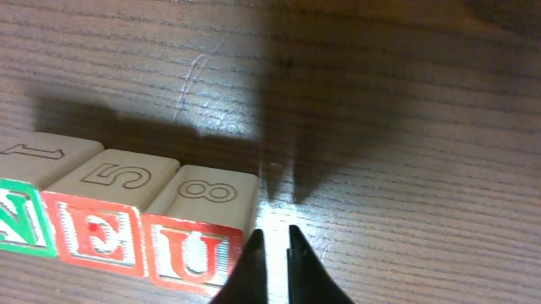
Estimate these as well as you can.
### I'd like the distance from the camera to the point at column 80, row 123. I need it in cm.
10.2cm

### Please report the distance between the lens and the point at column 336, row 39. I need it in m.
0.081m

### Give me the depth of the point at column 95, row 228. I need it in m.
0.081m

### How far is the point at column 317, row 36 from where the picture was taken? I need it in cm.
8.1cm

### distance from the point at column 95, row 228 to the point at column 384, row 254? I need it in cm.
10.6cm

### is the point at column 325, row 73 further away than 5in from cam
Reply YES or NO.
NO

